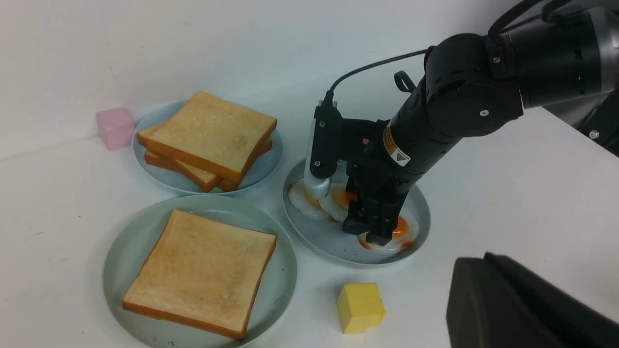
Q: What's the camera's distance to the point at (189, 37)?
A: 55.9 cm
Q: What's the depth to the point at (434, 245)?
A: 53.5 cm
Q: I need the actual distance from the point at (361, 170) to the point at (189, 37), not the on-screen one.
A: 29.0 cm
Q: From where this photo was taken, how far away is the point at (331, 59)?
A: 74.8 cm
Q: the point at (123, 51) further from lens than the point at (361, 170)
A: Yep
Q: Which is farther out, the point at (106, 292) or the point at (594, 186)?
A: The point at (594, 186)
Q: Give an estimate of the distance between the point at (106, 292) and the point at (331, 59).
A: 51.0 cm
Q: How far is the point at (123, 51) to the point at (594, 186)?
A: 68.7 cm
